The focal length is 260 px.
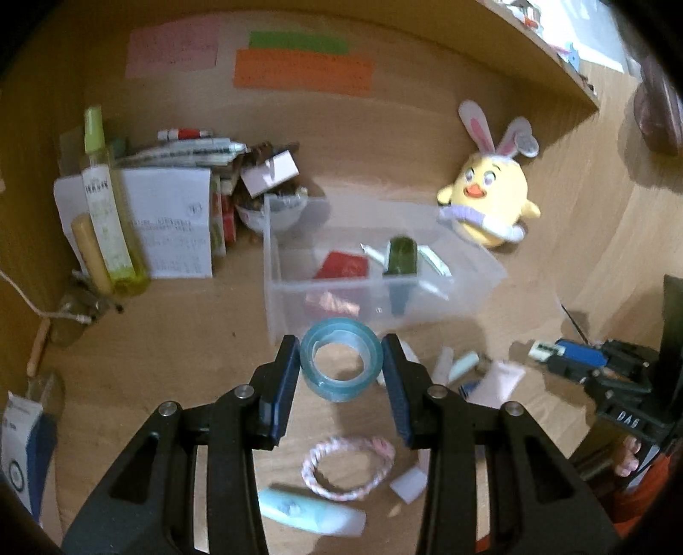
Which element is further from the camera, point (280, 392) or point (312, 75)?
point (312, 75)

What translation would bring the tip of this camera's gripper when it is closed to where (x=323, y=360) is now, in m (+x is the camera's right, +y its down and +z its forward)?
(-0.016, 0.041, 0.102)

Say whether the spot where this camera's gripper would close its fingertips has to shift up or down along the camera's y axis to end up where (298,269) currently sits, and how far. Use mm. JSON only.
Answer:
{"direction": "up", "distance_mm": 45}

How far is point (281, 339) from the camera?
0.768 feet

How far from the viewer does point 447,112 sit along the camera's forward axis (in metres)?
0.39

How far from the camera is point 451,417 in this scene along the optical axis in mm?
61

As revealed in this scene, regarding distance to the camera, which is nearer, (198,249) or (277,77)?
(198,249)

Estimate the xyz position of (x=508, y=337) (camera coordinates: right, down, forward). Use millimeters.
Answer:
(215, 77, 283)

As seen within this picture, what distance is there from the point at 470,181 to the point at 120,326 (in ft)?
1.83

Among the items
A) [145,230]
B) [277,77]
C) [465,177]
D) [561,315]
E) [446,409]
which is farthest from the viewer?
[465,177]

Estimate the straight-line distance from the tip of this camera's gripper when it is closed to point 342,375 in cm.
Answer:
10.6

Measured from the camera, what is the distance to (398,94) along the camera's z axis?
0.35 m

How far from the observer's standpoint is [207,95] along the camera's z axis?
272 mm

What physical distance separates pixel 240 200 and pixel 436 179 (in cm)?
37.7

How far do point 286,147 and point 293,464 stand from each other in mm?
356

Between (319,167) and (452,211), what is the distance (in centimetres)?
23.7

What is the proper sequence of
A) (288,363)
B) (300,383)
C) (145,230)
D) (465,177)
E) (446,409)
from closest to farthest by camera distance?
(446,409) → (288,363) → (300,383) → (145,230) → (465,177)

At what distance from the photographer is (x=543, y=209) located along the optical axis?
379mm

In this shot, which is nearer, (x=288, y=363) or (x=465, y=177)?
(x=288, y=363)

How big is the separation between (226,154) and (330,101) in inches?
7.55

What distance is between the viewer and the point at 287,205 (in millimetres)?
312

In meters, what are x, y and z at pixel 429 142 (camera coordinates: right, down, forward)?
(0.163, -0.251, 0.423)

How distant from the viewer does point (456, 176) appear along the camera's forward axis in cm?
48.7

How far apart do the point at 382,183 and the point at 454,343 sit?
12.38 inches

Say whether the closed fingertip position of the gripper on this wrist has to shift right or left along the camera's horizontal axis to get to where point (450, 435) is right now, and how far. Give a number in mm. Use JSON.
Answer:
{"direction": "right", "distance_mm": 28}

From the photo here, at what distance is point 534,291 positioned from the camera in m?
0.37

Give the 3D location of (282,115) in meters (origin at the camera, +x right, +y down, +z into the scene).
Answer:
(-0.087, -0.241, 0.331)
